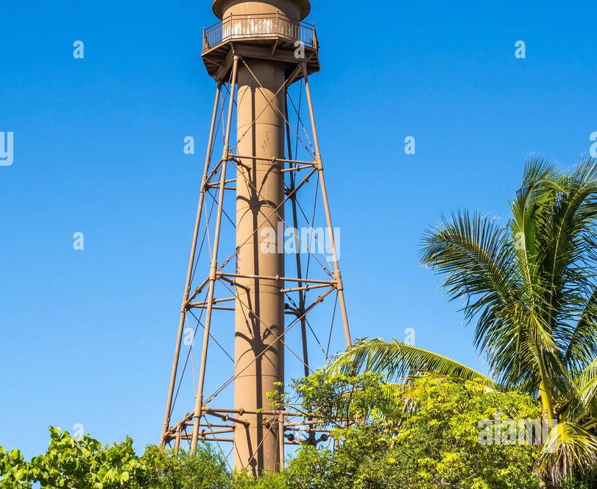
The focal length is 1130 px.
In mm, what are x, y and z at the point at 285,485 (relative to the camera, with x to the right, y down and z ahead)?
(-311, 5649, 26243)

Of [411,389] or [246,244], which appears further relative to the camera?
[246,244]

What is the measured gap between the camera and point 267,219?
35.0 m

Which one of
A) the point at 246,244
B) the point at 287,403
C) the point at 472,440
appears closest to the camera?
the point at 472,440

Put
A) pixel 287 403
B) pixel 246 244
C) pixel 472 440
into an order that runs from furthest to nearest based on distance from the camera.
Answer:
pixel 246 244 > pixel 287 403 > pixel 472 440

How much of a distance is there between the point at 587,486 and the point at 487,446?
18.2ft

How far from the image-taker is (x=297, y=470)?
26.2 m

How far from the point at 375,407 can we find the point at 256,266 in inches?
445

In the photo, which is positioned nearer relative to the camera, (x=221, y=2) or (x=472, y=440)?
(x=472, y=440)

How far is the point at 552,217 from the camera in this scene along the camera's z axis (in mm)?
22860

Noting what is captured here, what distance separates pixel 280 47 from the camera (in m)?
35.9

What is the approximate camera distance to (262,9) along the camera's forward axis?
119ft

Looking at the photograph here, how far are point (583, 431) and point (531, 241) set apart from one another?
3890 millimetres

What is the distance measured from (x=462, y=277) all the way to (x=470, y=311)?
73 centimetres

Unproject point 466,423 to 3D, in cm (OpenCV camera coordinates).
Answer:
(320, 341, 2136)

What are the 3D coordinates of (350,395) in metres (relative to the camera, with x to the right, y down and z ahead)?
(1.15, 3.32, 24.63)

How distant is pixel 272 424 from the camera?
3330 centimetres

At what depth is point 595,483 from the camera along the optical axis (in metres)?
25.8

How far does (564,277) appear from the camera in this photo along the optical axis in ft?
74.9

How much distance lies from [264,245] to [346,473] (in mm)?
12071

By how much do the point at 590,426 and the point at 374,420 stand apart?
4.69 metres

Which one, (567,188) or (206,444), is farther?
(206,444)

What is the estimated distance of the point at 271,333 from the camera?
113ft
